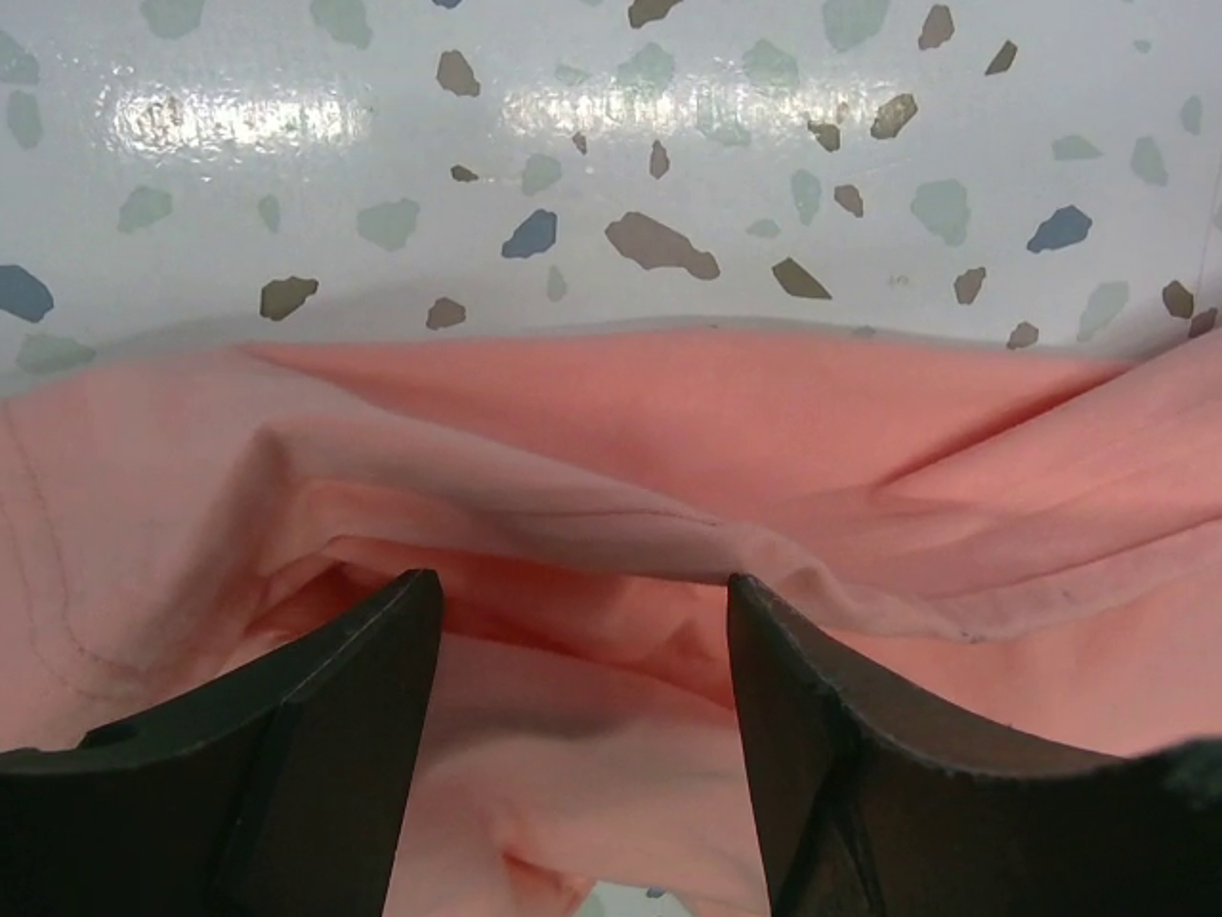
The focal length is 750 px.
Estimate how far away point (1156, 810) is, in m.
0.037
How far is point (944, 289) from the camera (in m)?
0.207
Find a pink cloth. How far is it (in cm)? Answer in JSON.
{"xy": [995, 520], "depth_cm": 21.9}
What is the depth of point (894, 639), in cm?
21.9
